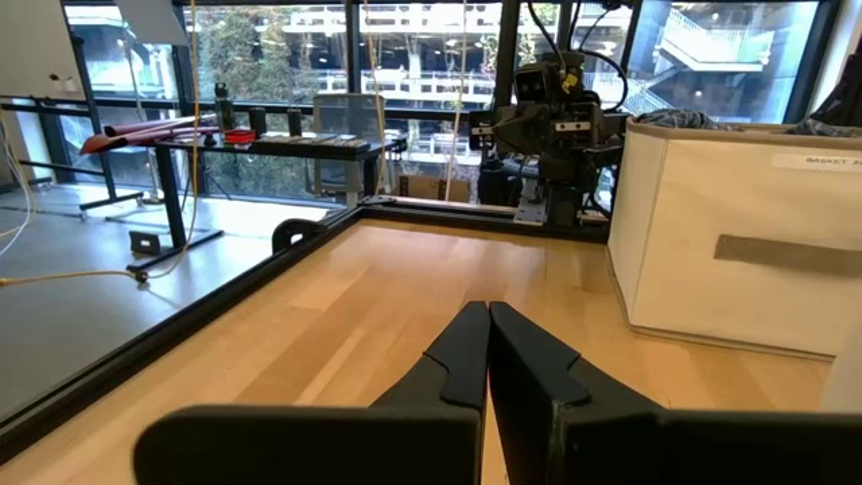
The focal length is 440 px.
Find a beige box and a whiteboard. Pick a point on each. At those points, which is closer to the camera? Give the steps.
Beige box: at (734, 244), depth ≈ 41.6 cm
Whiteboard: at (37, 54), depth ≈ 357.8 cm
Depths: 41.6 < 357.8
Closer: beige box
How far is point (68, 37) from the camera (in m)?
3.487
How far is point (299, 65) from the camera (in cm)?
367.6
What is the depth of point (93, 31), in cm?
369.0
